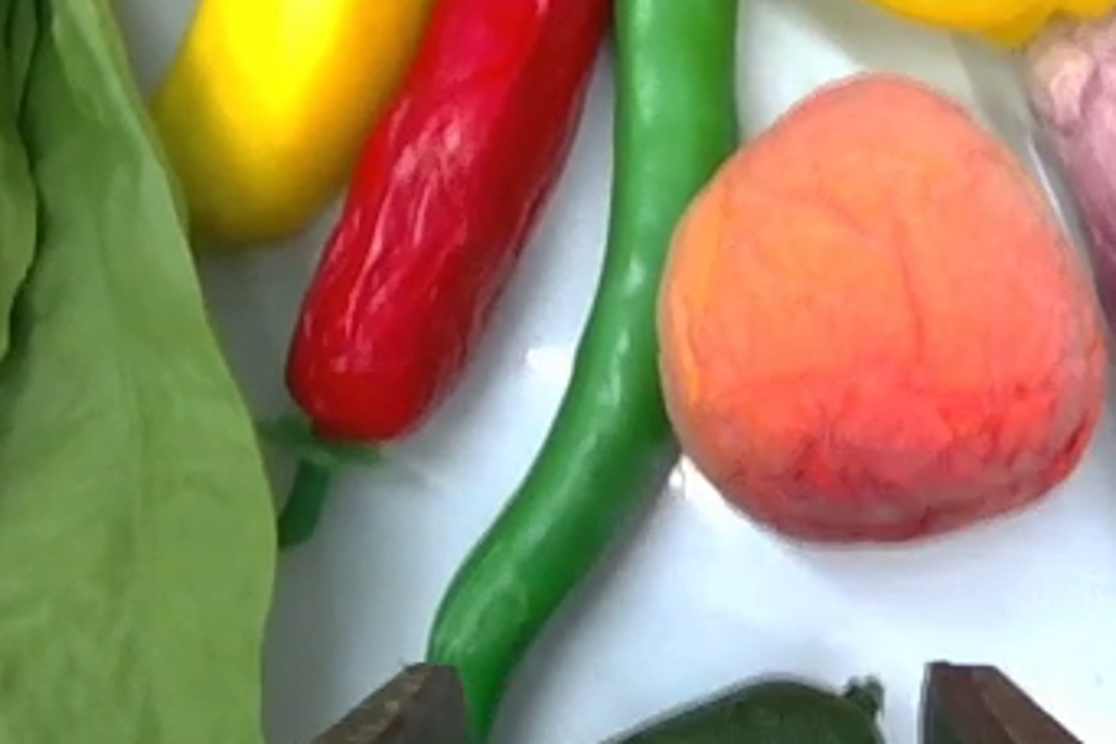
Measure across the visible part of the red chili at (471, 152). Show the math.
True span: about 2.8 cm
Edge pixels: (383, 113), (549, 188)
Span in pixels = sqrt((549 - 383)^2 + (188 - 113)^2) = 182 px
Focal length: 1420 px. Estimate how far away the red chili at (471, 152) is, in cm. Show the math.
Depth = focal length * true span / span in pixels = 1420 * 2.8 / 182 = 21.8 cm
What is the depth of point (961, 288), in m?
0.181
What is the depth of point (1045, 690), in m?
0.237
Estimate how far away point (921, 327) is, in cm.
18.0
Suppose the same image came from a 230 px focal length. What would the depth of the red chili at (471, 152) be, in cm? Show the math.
Depth = focal length * true span / span in pixels = 230 * 2.8 / 182 = 3.5 cm
